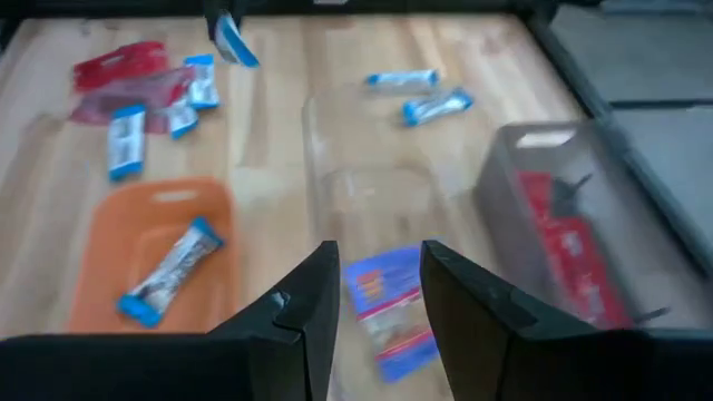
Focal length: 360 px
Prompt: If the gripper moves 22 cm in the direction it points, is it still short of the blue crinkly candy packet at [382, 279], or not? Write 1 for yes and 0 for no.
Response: 0

